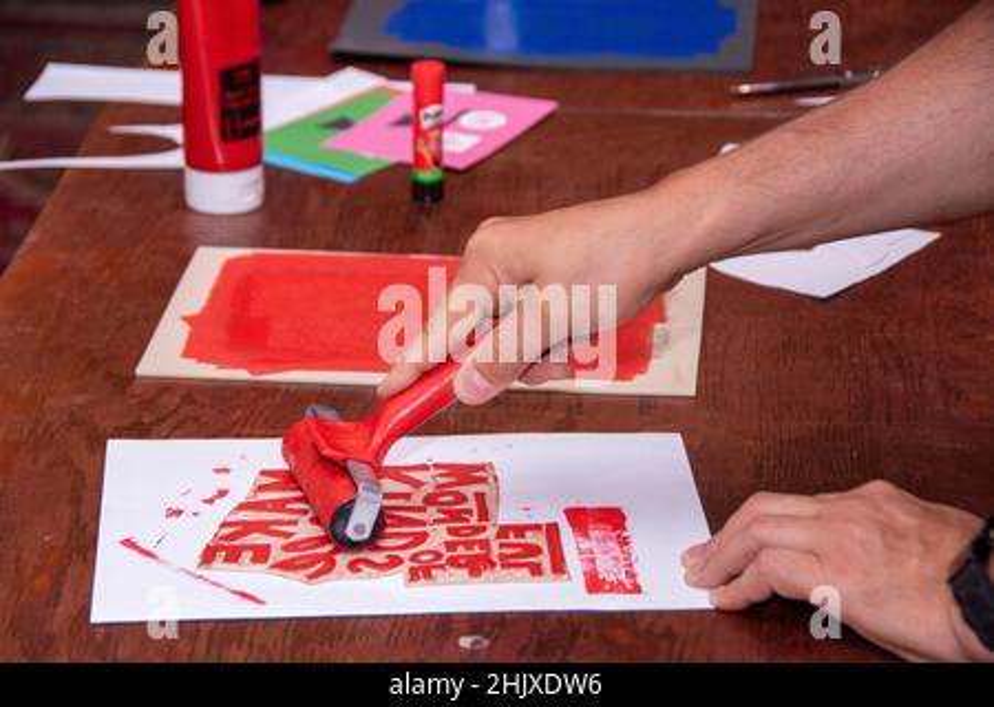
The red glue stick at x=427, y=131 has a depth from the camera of 6 feet.
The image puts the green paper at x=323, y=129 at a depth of 6 feet.
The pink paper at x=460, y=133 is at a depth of 6 feet.
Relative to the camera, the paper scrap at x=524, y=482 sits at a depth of 5 feet.
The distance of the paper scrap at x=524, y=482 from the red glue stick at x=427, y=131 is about 1 foot.
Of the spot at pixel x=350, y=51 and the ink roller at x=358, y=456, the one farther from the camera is the spot at pixel x=350, y=51.
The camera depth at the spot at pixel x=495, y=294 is 5 feet.
